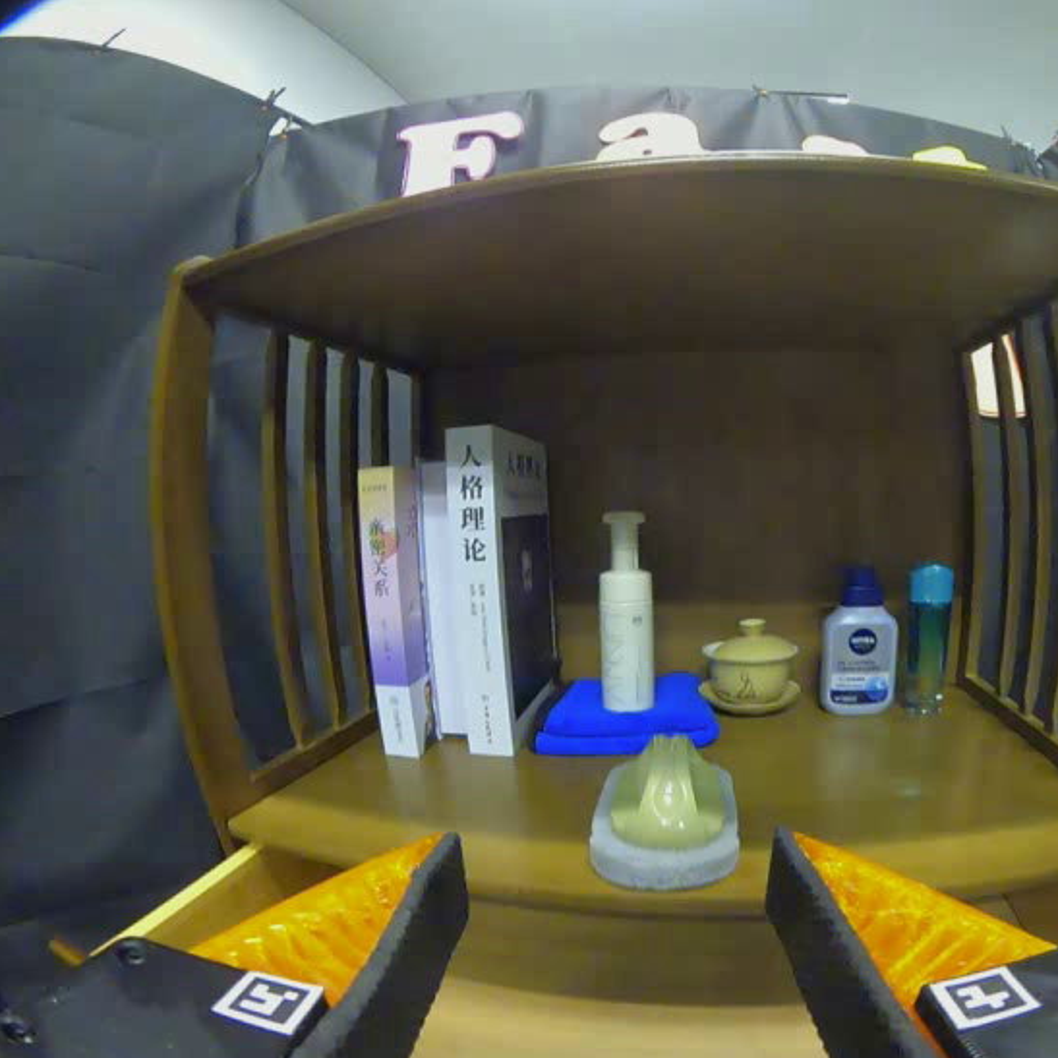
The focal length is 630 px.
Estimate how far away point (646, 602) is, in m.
0.51
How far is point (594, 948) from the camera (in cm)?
36.1
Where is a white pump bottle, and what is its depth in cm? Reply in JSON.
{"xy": [623, 581], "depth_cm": 49.9}
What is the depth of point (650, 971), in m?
0.34
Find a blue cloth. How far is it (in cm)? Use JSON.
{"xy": [588, 730], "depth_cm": 45.1}
